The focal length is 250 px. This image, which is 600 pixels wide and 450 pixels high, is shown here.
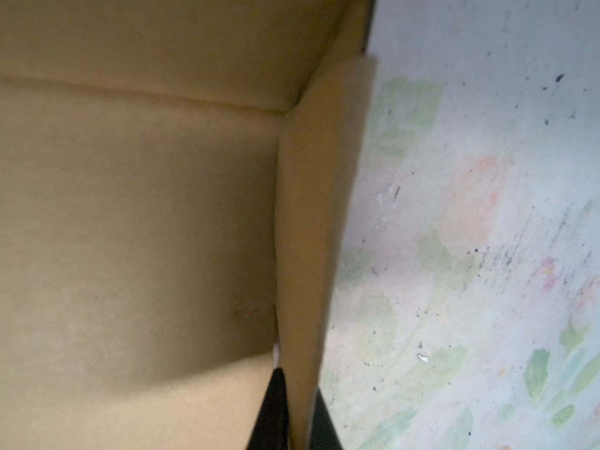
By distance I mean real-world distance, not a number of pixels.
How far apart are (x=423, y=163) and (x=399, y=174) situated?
13 millimetres

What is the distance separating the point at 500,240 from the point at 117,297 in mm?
187

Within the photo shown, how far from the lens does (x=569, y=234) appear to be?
0.564 ft

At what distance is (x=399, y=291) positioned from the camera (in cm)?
13.0

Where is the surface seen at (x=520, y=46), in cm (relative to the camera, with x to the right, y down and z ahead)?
(9.8, -7.5, 12.2)

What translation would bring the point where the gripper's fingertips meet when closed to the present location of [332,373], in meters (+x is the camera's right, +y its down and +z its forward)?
(0.020, 0.016, 0.033)

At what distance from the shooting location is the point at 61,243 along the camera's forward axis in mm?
71

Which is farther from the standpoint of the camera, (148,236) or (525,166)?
(525,166)

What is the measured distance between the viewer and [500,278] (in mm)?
157

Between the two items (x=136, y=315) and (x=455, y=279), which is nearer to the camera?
(x=136, y=315)

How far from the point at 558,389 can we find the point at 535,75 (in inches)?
9.50

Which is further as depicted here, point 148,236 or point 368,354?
point 368,354

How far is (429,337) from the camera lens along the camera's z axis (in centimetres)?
14.7

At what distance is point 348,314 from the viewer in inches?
4.78

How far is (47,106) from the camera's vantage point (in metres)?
0.069

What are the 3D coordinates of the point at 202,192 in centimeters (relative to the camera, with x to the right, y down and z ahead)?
(-3.4, -1.0, 8.8)

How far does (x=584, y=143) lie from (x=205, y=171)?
209 millimetres

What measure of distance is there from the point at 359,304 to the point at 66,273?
11.4cm

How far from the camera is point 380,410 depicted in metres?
0.147

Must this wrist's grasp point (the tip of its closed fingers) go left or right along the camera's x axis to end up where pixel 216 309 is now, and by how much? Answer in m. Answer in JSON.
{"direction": "left", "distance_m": 0.028}

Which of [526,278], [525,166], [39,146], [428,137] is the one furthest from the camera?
[526,278]

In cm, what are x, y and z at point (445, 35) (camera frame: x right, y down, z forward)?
(5.8, -7.0, 10.7)

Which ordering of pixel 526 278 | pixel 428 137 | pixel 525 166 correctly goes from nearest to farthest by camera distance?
pixel 428 137, pixel 525 166, pixel 526 278

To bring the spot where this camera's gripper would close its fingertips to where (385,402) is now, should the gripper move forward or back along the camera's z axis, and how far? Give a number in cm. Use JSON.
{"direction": "forward", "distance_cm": 5.3}

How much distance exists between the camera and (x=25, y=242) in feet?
0.224

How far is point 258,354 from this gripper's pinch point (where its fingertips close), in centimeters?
2.0

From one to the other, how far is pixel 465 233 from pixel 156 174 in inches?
5.75
